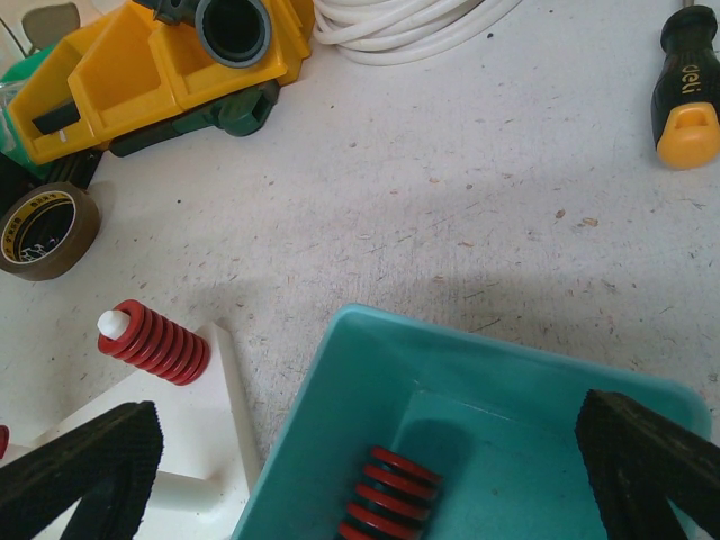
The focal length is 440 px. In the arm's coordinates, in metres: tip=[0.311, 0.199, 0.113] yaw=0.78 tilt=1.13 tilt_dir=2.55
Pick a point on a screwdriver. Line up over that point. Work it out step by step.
Screwdriver: pixel (686, 96)
Spot straight below the gripper: (467, 489)
Offset right in the picture ≈ 0.124 m
Offset up in the picture ≈ 0.144 m
Picture right, in the arm's axes = (cos(yaw), sin(yaw)) = (cos(0.78), sin(0.78)) = (0.711, 0.703)
Picture up, in the arm's axes = (-sin(yaw), cos(yaw)) = (-0.703, 0.711)
Move = offset right × picture right + offset up × picture up = 0.124 × (0.711, 0.703) + 0.144 × (-0.703, 0.711) = (-0.013, 0.190) m
New position = tip + move = (0.311, 0.199) + (-0.013, 0.190) = (0.298, 0.389) m
Distance to move = √((-0.013)² + 0.190²) = 0.190 m
Already lined up (within 0.02 m)? 0.190 ≥ 0.02, so no
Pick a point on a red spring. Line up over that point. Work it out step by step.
Red spring: pixel (155, 345)
Spot straight below the gripper: (467, 489)
Offset right in the picture ≈ -0.139 m
Offset up in the picture ≈ 0.067 m
Picture right, in the arm's axes = (cos(yaw), sin(yaw)) = (cos(0.78), sin(0.78)) = (0.711, 0.703)
Picture up, in the arm's axes = (-sin(yaw), cos(yaw)) = (-0.703, 0.711)
Move = offset right × picture right + offset up × picture up = -0.139 × (0.711, 0.703) + 0.067 × (-0.703, 0.711) = (-0.146, -0.050) m
New position = tip + move = (0.311, 0.199) + (-0.146, -0.050) = (0.165, 0.149) m
Distance to move = √((-0.146)² + (-0.050)²) = 0.154 m
Already lined up (within 0.02 m)? 0.154 ≥ 0.02, so no
